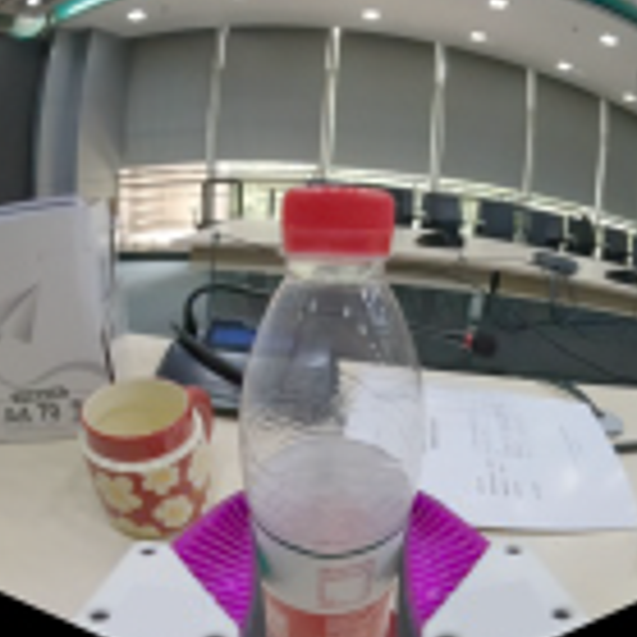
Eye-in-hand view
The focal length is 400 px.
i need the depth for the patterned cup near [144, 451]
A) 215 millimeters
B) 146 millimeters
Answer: A
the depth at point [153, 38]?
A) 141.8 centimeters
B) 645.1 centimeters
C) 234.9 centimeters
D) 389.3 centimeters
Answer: D
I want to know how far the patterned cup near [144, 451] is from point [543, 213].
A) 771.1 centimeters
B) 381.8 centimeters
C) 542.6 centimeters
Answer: C
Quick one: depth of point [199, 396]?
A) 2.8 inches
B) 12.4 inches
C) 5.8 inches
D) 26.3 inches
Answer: B
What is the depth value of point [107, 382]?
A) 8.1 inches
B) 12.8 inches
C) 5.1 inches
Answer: B
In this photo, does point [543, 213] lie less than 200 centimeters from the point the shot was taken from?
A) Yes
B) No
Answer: B
